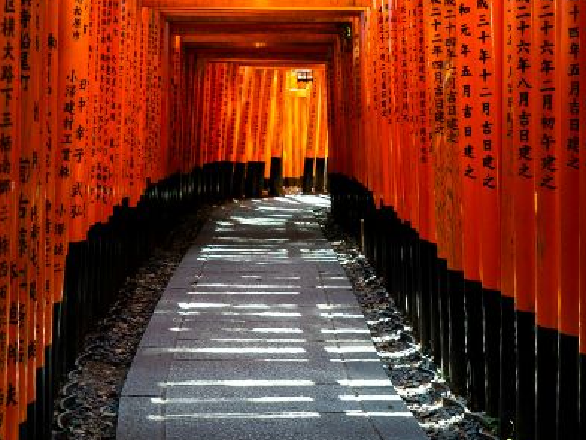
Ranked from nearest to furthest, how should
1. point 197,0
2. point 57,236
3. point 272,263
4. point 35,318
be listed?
point 35,318
point 57,236
point 197,0
point 272,263

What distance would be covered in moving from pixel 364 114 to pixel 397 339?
4237mm

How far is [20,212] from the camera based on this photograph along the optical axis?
3823mm

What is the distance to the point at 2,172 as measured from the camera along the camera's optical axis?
3.24 metres

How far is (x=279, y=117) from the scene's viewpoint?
82.6 ft

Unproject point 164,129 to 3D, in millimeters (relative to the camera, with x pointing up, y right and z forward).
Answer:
(1460, -2059, 14687)

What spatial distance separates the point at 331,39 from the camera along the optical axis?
16359mm

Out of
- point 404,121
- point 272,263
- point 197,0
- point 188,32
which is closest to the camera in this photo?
point 404,121

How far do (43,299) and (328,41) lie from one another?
12719 millimetres

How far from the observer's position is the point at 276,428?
5.77m

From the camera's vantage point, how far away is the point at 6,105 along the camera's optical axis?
321 cm

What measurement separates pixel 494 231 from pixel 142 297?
560 cm

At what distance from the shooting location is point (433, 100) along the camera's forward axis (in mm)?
7090

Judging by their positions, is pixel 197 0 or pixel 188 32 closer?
pixel 197 0

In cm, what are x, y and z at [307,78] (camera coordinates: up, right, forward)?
(389, 41, 2516)

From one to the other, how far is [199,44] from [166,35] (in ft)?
14.2

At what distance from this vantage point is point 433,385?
7.13 metres

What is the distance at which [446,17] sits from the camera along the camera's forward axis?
22.3 feet

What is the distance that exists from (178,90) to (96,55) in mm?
8838

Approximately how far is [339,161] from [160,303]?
7942 mm

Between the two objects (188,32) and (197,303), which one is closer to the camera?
(197,303)

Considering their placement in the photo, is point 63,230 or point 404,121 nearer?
point 63,230

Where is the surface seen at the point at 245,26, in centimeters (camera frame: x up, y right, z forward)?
(298, -73, 1402)
